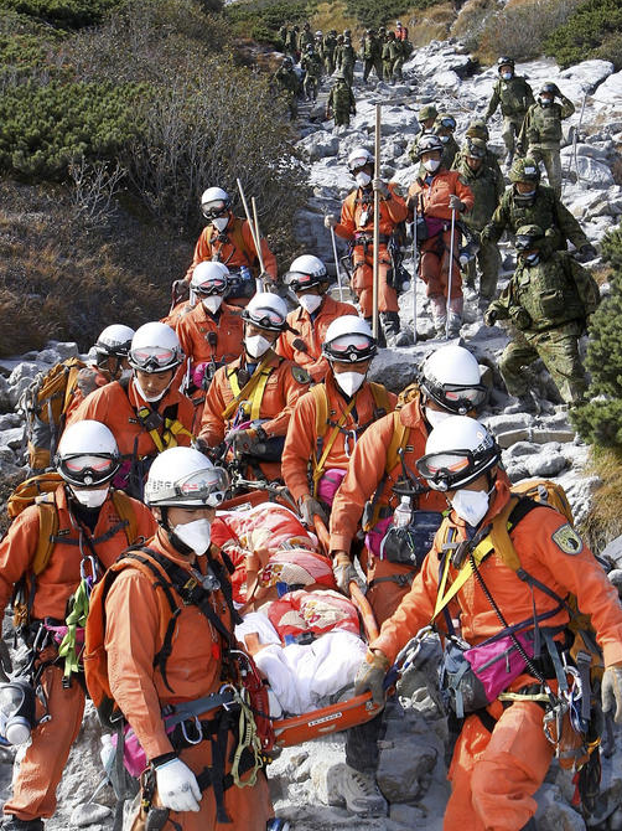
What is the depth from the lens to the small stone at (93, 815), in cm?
485.2
